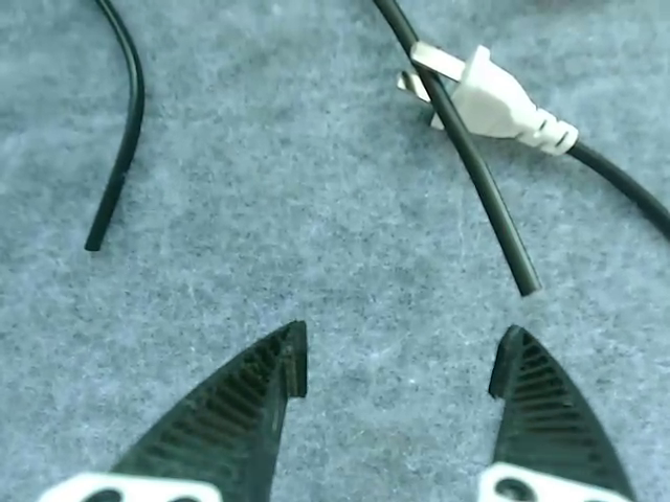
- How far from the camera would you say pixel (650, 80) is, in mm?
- 141 mm or so.
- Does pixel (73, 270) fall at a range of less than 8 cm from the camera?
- no
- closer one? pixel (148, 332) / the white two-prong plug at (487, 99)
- The white two-prong plug at (487, 99).
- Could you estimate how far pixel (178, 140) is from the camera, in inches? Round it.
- Around 6 in.
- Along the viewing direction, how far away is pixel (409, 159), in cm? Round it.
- Close to 14 cm.
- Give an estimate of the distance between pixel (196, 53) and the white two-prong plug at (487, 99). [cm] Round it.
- Straight line: 9 cm.
